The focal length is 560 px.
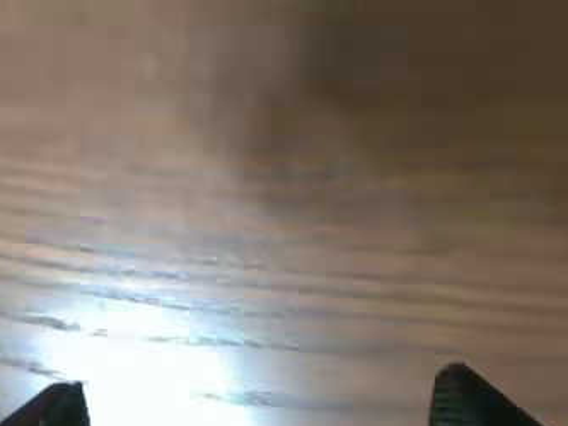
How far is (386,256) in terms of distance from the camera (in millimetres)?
151

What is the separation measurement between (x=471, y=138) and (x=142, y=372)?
4.40 inches

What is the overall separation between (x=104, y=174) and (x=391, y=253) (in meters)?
0.081

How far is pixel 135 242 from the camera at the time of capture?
153mm

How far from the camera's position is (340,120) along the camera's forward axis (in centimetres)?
14.6

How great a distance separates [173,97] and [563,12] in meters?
0.099

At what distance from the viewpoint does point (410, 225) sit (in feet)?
0.491

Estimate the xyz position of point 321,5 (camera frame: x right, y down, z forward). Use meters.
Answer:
(0.009, -0.052, 0.142)

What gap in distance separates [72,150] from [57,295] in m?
0.043

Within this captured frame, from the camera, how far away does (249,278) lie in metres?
0.154

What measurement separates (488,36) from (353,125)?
0.128 ft

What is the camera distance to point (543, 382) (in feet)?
0.509

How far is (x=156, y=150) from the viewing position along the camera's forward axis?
0.488 ft

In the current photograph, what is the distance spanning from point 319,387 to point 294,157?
66 millimetres

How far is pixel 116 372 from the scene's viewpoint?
0.159 m

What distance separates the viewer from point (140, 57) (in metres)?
0.145

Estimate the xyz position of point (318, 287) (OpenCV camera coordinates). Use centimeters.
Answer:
(0.9, 2.0, 15.3)

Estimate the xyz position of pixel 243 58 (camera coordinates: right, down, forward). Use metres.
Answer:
(-0.011, -0.040, 0.144)
